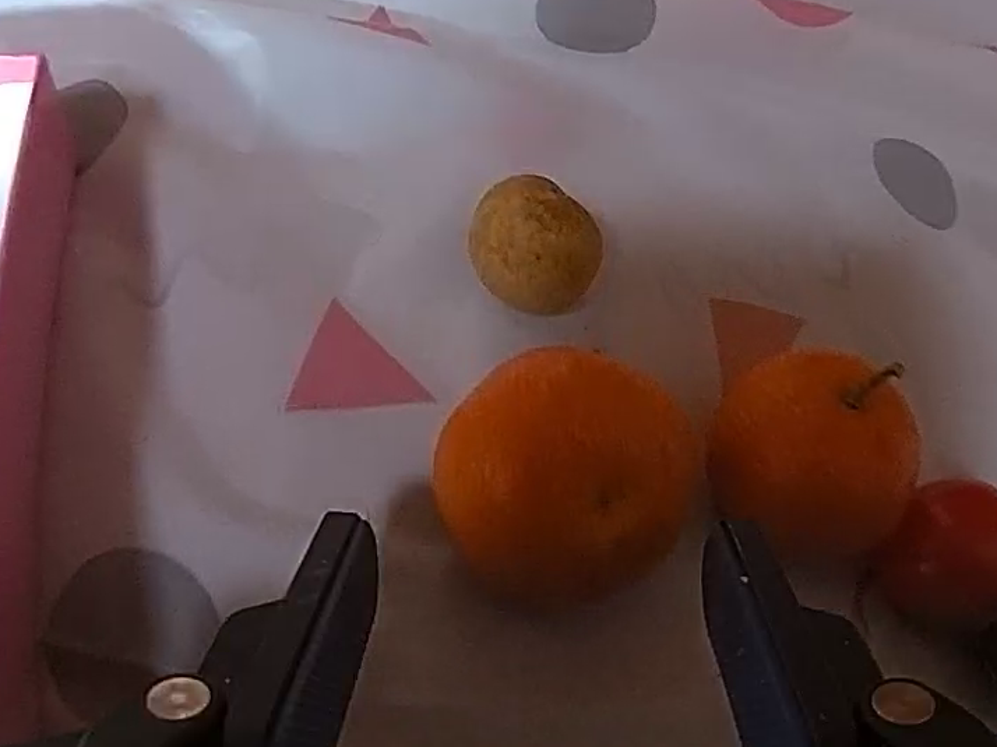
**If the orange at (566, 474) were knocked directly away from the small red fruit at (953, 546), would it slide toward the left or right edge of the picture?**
Left.

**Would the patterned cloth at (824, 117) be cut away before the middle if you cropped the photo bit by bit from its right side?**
Yes.

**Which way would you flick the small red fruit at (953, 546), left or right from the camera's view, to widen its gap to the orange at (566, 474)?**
Right.

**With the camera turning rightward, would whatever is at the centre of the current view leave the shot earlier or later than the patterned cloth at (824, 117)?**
Earlier.

